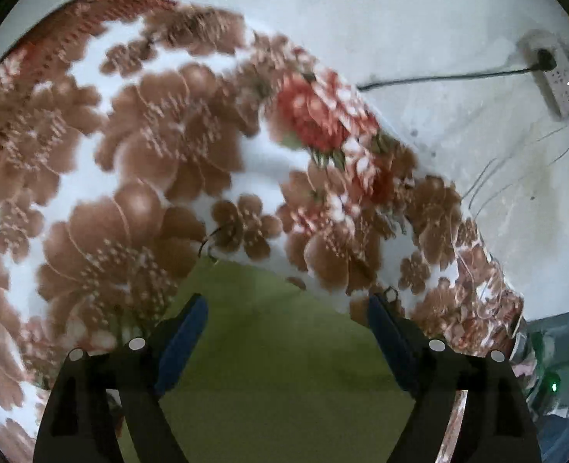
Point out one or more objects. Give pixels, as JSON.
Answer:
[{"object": "black cord", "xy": [438, 78]}, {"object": "white power strip", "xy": [554, 80]}]

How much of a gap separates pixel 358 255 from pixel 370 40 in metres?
0.370

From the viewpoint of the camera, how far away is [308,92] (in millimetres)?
336

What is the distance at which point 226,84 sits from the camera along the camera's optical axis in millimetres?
285

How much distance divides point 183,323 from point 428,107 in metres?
0.488

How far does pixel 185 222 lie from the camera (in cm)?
24.4

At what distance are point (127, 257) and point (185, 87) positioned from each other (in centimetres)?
22.8

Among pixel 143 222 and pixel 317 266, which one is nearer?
pixel 143 222

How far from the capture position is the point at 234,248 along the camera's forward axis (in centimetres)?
26.5

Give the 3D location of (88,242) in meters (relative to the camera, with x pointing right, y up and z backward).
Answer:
(-0.204, -0.010, -0.186)

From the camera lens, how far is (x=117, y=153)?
0.710ft

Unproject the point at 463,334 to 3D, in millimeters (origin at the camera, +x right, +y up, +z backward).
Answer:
(496, -283, -476)

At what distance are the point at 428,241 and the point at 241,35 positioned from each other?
0.522 m

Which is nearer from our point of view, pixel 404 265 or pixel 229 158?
pixel 229 158

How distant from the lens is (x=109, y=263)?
0.194 metres

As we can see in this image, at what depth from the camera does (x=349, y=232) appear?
1.124 feet

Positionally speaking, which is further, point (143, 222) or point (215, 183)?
point (215, 183)

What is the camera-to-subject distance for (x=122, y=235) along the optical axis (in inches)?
8.17
